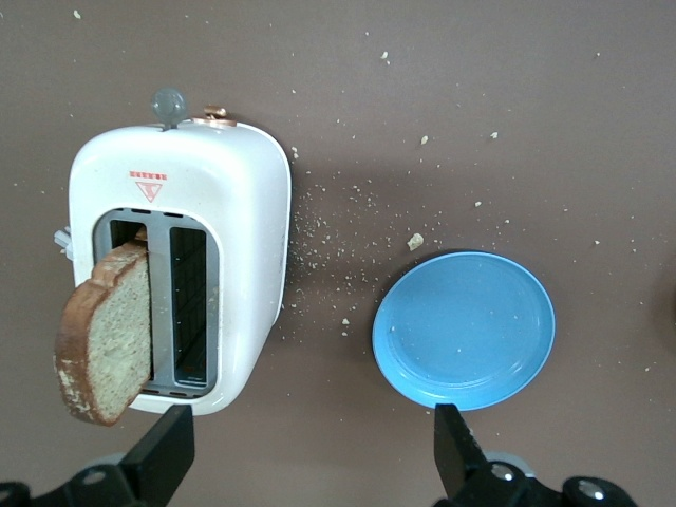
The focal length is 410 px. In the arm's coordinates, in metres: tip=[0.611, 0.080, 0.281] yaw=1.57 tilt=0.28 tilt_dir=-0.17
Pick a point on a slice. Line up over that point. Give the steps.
Slice: at (101, 349)
Where the gripper would land: (343, 220)
Offset right in the picture: about -0.139 m
Offset up in the picture: about -0.020 m
Picture right, in the arm's axes = (cos(yaw), sin(yaw)) = (cos(1.57), sin(1.57)) = (0.001, 1.000)
Picture up, in the arm's axes = (-sin(yaw), cos(yaw)) = (-1.000, 0.001)
Move = offset right * picture right + offset up * picture up = -0.139 * (0.001, 1.000) + (-0.020) * (-1.000, 0.001) = (0.020, -0.139) m
Target = tip + move = (0.611, 0.080) + (0.020, -0.139) = (0.631, -0.059) m
Length of the move = sqrt(0.020^2 + (-0.139)^2) = 0.140 m
Lined up before the move (within 0.02 m)? 0.140 >= 0.02, so no
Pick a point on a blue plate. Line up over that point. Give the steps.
Blue plate: at (463, 327)
Where the gripper would land: (343, 220)
Offset right in the picture: about 0.134 m
Offset up in the picture: about -0.125 m
Picture right, in the arm's axes = (cos(yaw), sin(yaw)) = (cos(1.57), sin(1.57)) = (0.001, 1.000)
Picture up, in the arm's axes = (-sin(yaw), cos(yaw)) = (-1.000, 0.001)
Move = offset right * picture right + offset up * picture up = 0.134 * (0.001, 1.000) + (-0.125) * (-1.000, 0.001) = (0.125, 0.134) m
Target = tip + move = (0.611, 0.080) + (0.125, 0.134) = (0.736, 0.214) m
Length of the move = sqrt(0.125^2 + 0.134^2) = 0.183 m
Lined up before the move (within 0.02 m)? 0.183 >= 0.02, so no
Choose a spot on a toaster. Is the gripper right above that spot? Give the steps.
Toaster: at (205, 180)
Where the gripper would land: (343, 220)
Offset right in the picture: about -0.081 m
Offset up in the picture: about 0.072 m
Picture right, in the arm's axes = (cos(yaw), sin(yaw)) = (cos(1.57), sin(1.57)) = (0.001, 1.000)
Picture up, in the arm's axes = (-sin(yaw), cos(yaw)) = (-1.000, 0.001)
Move = offset right * picture right + offset up * picture up = -0.081 * (0.001, 1.000) + 0.072 * (-1.000, 0.001) = (-0.072, -0.081) m
Target = tip + move = (0.611, 0.080) + (-0.072, -0.081) = (0.539, -0.001) m
Length of the move = sqrt((-0.072)^2 + (-0.081)^2) = 0.108 m
Lined up (within 0.02 m)? 0.108 >= 0.02, so no
